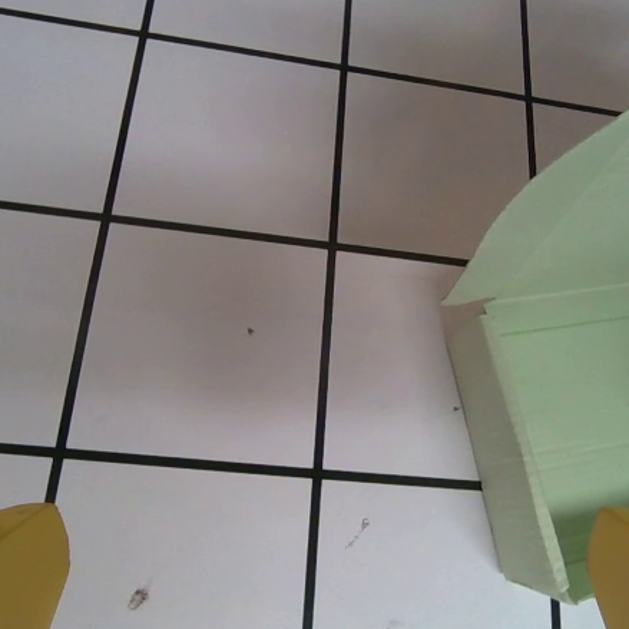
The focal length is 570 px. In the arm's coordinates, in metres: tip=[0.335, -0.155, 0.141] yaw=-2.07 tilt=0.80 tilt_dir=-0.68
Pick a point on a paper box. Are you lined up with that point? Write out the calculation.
Paper box: at (611, 393)
Spot straight below the gripper: (262, 523)
Gap right in the picture: about 0.156 m
Gap up in the picture: about 0.057 m
Picture right, in the arm's axes = (cos(yaw), sin(yaw)) = (cos(-2.07), sin(-2.07)) = (-0.479, -0.878)
Picture up, in the arm's axes = (-sin(yaw), cos(yaw)) = (0.878, -0.479)
Move = gap right * picture right + gap up * picture up = 0.156 * (-0.479, -0.878) + 0.057 * (0.878, -0.479) = (-0.025, -0.164) m
New position = tip + move = (0.335, -0.155) + (-0.025, -0.164) = (0.310, -0.319) m
Length of the move = sqrt((-0.025)^2 + (-0.164)^2) = 0.166 m
Lined up (within 0.02 m)? 0.166 >= 0.02, so no
